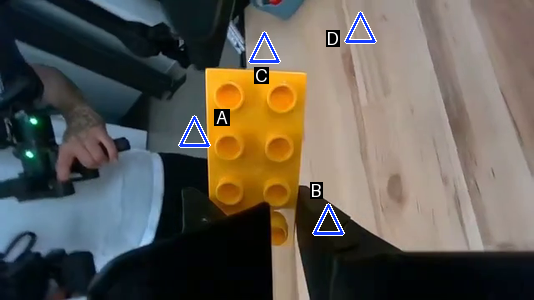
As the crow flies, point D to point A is 242.4cm.
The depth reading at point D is 36.1cm.
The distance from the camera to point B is 7.6cm.
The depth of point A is 262.5cm.
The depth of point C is 51.7cm.
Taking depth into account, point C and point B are 49.1cm apart.
